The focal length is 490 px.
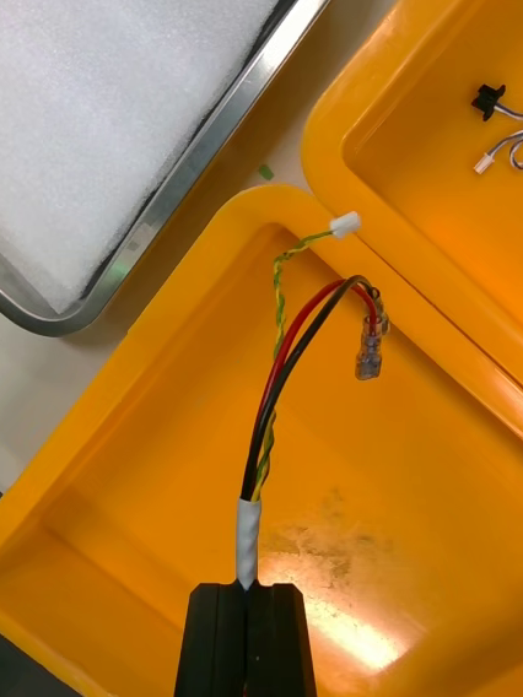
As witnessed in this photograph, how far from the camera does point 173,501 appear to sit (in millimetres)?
309

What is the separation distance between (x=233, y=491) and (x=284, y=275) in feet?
0.452

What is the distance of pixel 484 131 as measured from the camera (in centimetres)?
22.5

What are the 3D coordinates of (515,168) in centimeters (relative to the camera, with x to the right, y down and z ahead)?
(11.7, -8.3, 22.8)

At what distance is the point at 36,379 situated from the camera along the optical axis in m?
0.304

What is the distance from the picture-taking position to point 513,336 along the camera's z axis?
0.622ft

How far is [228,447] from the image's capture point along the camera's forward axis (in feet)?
0.957

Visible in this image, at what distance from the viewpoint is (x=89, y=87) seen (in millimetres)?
240

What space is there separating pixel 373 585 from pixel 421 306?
0.675 ft

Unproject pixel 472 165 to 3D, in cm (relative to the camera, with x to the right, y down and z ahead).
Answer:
(9.8, -8.6, 23.0)

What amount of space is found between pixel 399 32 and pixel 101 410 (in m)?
0.189

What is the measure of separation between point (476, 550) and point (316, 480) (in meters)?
0.106

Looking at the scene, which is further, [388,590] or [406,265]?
[388,590]

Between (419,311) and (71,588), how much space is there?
28.4 centimetres

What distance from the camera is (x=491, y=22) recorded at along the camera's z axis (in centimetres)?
21.3

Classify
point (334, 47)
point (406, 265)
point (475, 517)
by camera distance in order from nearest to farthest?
1. point (406, 265)
2. point (334, 47)
3. point (475, 517)

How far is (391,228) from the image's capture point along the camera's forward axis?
0.182 m

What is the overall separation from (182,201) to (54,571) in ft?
0.836

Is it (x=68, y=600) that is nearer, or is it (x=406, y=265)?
(x=406, y=265)

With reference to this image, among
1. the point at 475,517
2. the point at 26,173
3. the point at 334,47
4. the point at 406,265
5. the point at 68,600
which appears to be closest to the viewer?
the point at 406,265

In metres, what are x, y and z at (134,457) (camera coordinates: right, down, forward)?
(-0.081, 0.069, 0.304)

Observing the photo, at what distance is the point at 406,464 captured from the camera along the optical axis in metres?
0.279

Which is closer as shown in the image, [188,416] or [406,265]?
[406,265]
